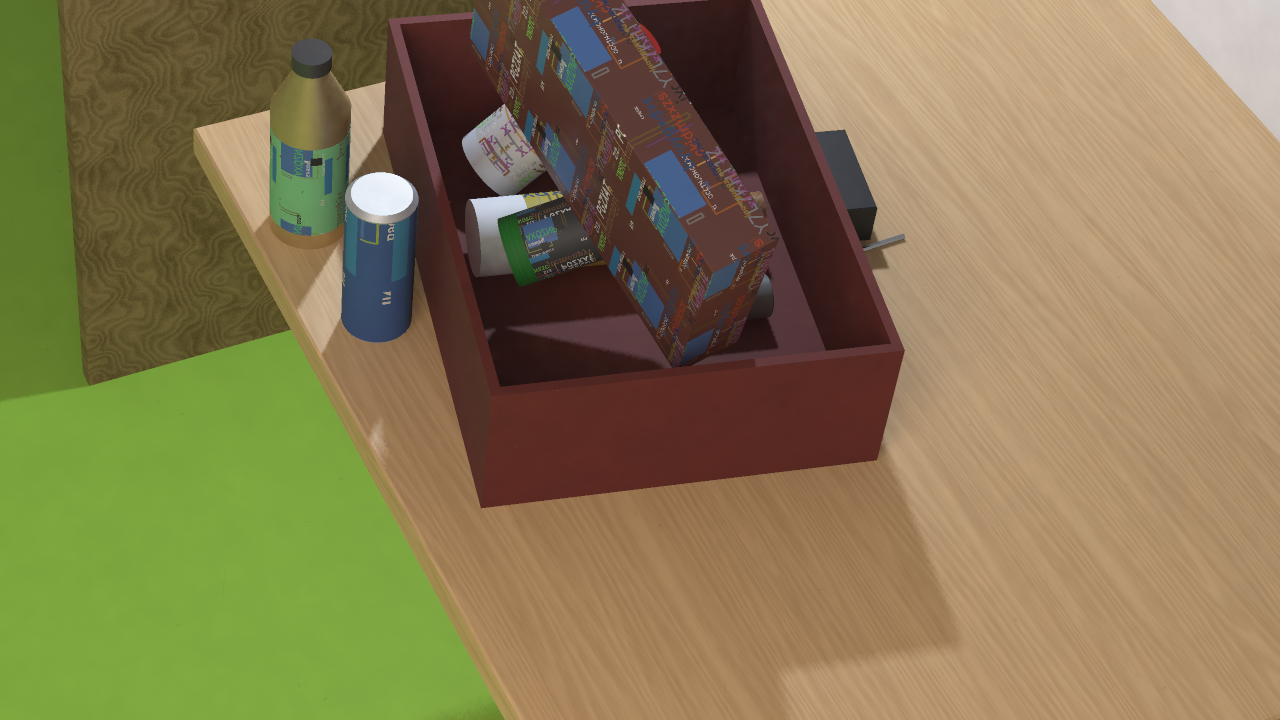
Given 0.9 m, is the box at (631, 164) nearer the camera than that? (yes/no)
no
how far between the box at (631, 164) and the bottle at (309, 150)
around 0.31 m
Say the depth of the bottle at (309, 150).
around 2.04 m
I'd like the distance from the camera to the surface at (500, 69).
around 1.99 m
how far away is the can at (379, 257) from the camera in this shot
around 1.98 m
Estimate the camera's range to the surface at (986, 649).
around 1.91 m
